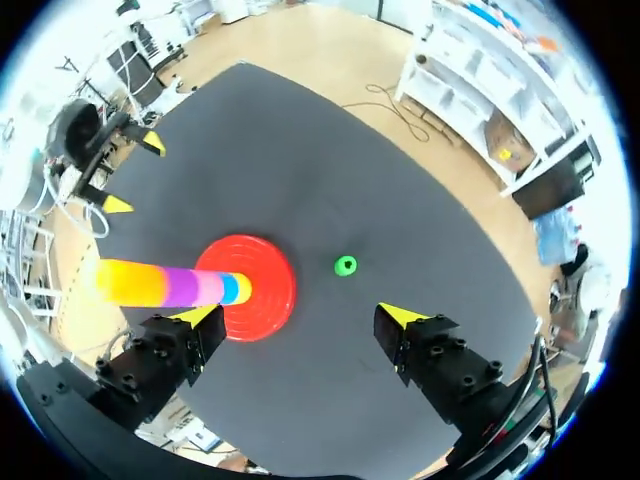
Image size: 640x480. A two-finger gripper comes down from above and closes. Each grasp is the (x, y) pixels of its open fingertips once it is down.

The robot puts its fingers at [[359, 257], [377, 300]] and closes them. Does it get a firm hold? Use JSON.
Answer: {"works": false, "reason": "slips"}

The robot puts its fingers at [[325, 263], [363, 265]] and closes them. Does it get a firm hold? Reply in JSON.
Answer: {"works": true}

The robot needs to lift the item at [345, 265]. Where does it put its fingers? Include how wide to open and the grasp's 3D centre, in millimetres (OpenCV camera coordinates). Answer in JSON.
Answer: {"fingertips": [[335, 254], [353, 279]], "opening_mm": 45, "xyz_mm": [53, 48, 299]}

